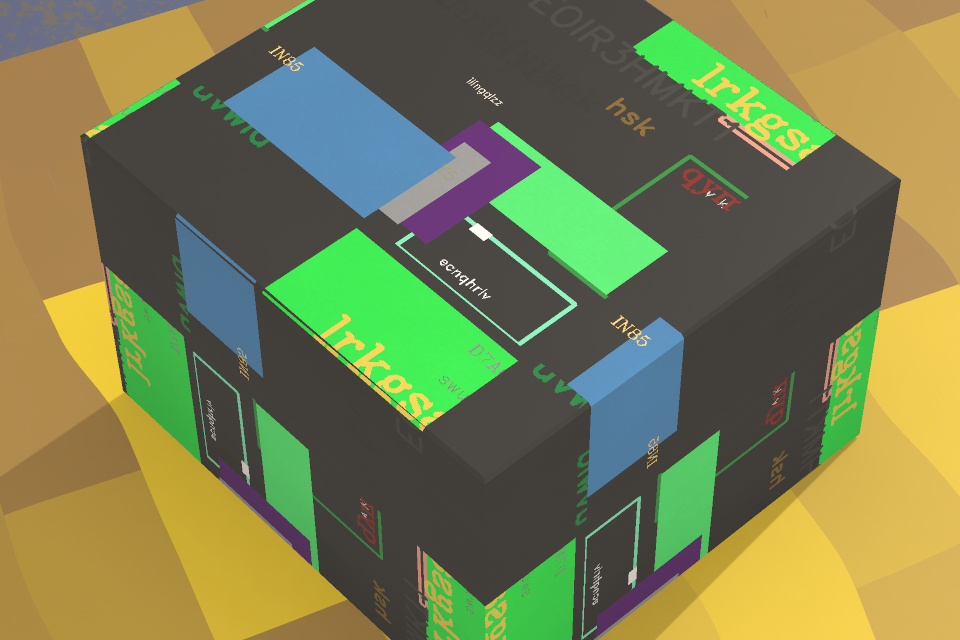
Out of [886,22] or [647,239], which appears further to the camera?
[886,22]

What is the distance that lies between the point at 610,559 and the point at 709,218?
7.5 centimetres

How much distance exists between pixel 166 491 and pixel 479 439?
0.123m

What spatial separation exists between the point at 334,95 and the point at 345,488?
0.084 meters

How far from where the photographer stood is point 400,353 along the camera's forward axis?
51.5 centimetres

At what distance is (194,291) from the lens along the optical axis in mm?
553

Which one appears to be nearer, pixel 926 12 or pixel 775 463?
pixel 775 463

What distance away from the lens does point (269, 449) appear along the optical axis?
0.568 metres

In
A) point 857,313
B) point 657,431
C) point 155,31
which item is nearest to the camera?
point 657,431

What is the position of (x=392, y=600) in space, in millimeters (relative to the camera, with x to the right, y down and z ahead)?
(-18, 59, 561)

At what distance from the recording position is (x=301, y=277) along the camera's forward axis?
0.529 metres

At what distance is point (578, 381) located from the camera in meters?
0.510

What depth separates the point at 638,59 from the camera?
0.569 m

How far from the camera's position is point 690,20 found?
703 mm

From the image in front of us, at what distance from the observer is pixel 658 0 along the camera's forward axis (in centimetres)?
70.8

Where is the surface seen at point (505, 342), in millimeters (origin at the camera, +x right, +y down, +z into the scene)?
(5, 4, 517)

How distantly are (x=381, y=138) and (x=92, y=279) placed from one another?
119 mm

